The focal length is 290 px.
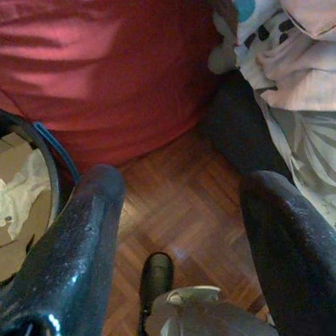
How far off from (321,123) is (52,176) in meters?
0.38

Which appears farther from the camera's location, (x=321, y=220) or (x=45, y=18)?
(x=45, y=18)

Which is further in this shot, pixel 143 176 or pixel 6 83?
pixel 143 176

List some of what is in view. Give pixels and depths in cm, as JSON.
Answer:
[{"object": "black bin", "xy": [54, 182], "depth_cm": 41.3}, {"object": "wooden floor", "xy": [174, 218], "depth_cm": 64.9}]

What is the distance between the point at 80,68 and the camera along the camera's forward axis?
323 mm

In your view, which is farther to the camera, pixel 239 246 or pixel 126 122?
pixel 239 246

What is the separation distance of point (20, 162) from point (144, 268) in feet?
1.11

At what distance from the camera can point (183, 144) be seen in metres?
0.68

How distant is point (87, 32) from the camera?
11.06 inches

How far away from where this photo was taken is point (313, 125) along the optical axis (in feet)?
1.22

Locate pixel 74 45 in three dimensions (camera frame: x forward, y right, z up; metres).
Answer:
(0.285, -0.097, 0.127)

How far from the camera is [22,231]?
1.532 ft

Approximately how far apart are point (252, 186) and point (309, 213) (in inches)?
1.01

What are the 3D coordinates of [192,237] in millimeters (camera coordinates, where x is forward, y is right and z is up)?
(644, 54, -160)

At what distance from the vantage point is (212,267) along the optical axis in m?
0.63

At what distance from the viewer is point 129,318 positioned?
59.8cm

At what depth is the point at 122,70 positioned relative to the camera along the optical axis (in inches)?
14.54

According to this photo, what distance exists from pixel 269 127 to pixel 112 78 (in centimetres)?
25.2
